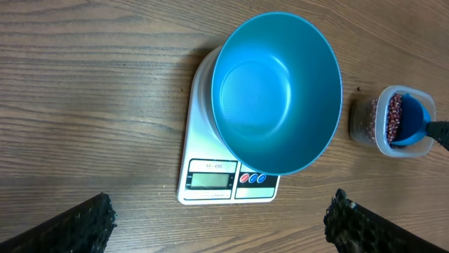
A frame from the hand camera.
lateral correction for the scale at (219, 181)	Left 8 millimetres.
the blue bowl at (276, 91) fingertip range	237 millimetres.
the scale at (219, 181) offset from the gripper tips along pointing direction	171 millimetres.
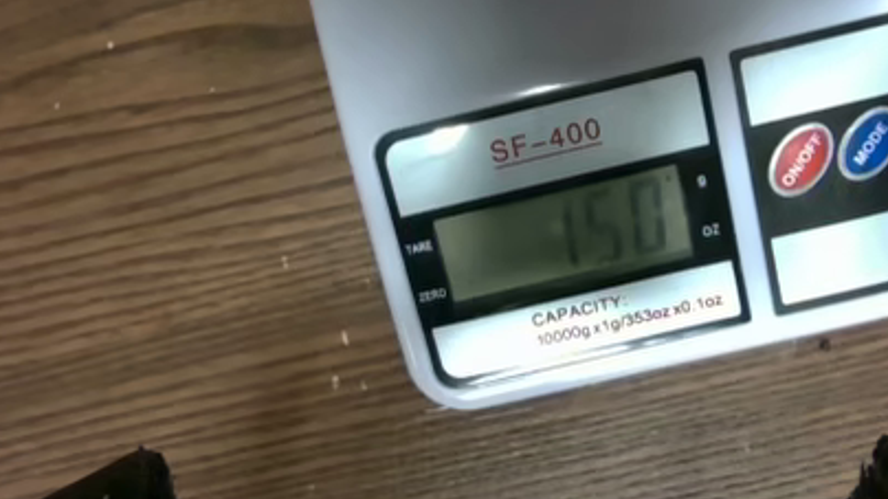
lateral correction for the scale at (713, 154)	Right 38 millimetres.
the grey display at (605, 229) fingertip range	67 millimetres.
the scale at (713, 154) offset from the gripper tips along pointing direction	68 millimetres.
